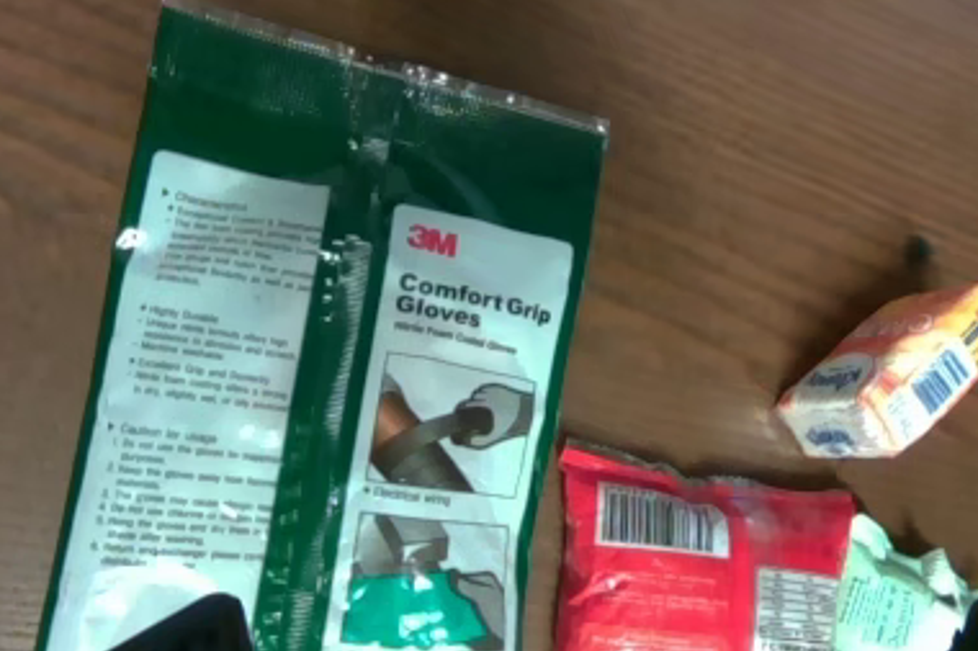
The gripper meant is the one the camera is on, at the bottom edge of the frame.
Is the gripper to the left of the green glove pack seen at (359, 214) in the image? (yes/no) no
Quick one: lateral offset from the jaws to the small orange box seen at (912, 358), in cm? right 10.7 cm
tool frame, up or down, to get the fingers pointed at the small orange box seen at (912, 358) down
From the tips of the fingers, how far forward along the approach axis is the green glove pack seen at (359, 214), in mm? 176 mm
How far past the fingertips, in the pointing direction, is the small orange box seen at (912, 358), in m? 0.180 m
